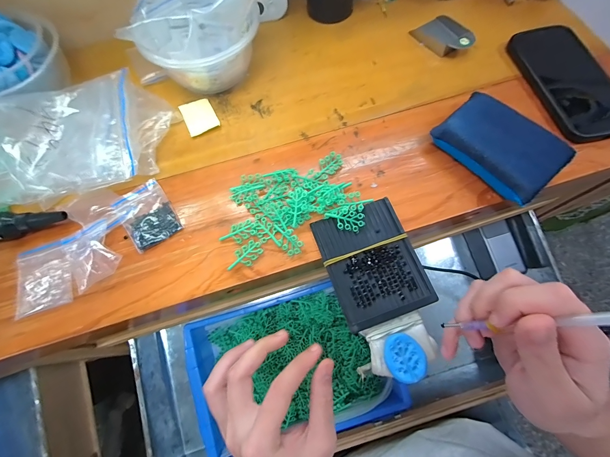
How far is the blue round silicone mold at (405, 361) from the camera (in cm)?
23.7
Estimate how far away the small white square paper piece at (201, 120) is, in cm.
34.1
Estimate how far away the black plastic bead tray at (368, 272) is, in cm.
26.7
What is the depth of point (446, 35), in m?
0.355
